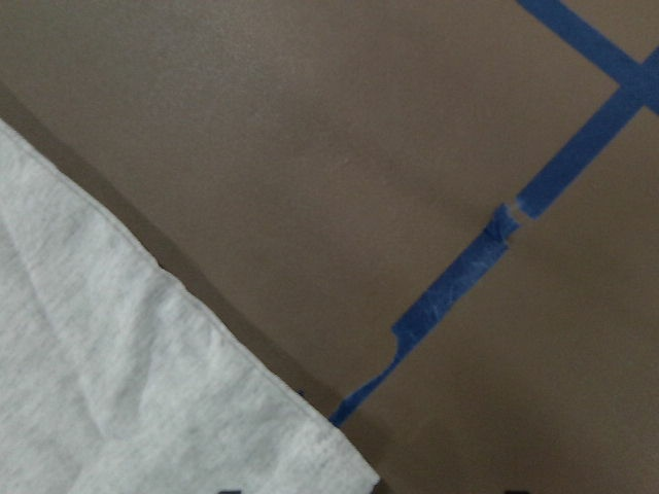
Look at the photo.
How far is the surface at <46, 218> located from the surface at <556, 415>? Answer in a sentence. The distance is about 191 millimetres.
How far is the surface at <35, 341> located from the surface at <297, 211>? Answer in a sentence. The distance is about 105 millimetres.
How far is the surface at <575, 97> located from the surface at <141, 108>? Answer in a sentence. The distance is about 158 millimetres.
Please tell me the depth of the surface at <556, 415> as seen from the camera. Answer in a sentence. The camera is 154 millimetres from the surface at <556, 415>.
